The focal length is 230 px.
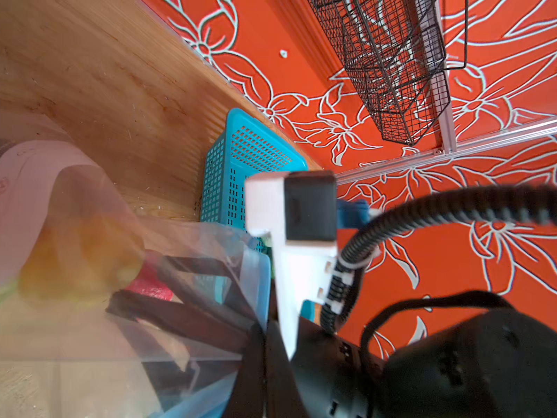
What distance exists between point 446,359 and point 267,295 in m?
0.077

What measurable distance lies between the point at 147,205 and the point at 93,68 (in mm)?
198

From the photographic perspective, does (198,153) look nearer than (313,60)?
Yes

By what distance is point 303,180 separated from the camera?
0.107 metres

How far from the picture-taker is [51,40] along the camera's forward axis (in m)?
0.276

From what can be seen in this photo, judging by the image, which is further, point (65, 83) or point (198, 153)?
point (198, 153)

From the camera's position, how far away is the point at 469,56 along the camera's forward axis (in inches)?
20.00

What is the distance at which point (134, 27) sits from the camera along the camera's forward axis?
14.57 inches

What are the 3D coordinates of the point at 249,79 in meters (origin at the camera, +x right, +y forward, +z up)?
(-0.074, 0.570, 0.301)

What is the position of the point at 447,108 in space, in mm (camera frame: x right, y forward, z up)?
(423, 614, 238)

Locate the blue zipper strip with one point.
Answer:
[257, 275]

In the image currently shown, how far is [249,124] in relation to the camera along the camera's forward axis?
42.6cm

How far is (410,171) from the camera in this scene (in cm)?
87.2

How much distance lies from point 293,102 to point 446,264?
637 mm

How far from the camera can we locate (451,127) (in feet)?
2.237

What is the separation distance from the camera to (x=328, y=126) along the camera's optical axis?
731 millimetres

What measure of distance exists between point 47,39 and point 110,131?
0.393 feet

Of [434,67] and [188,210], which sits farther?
[434,67]
